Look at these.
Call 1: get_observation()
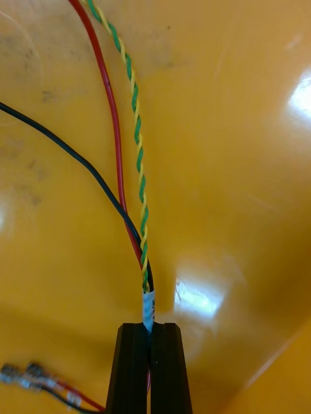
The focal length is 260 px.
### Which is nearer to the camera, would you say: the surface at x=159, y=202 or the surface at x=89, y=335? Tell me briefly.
The surface at x=159, y=202 is nearer the lens.

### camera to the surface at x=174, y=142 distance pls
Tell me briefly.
Estimated at 8.4 cm.

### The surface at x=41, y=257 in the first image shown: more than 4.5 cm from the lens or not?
yep

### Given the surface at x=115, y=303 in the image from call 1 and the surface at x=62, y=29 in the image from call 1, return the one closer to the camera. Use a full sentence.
Pretty sure it's the surface at x=62, y=29 in the image from call 1.

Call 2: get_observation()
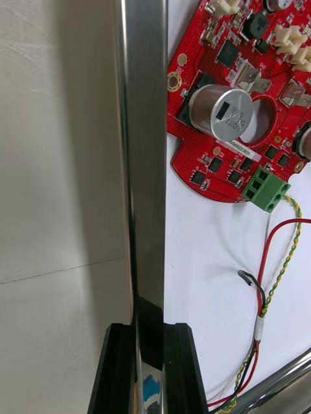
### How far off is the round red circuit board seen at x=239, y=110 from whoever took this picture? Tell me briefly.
It's 10.3 cm away.

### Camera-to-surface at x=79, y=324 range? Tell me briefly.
Depth: 14.1 cm.

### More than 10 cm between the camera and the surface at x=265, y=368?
yep

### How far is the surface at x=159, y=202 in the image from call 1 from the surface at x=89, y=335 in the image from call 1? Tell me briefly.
Just about 7.3 cm.

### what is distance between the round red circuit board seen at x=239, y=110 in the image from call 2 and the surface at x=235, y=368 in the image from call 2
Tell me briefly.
Estimated: 22.9 cm.

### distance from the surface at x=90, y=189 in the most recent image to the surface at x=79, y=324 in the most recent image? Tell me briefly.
Straight line: 7.9 cm.

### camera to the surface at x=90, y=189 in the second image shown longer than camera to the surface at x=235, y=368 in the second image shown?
nope

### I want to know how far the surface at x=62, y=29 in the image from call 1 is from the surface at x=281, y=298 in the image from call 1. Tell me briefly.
Around 12.6 cm, point to point.

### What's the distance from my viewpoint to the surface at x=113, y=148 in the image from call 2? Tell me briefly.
The depth is 11.0 cm.

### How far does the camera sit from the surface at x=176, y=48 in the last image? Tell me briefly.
Somewhere near 10.3 cm.

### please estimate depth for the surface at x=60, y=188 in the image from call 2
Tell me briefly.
About 10.8 cm.

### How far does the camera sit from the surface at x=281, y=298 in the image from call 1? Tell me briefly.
Approximately 10.8 cm.

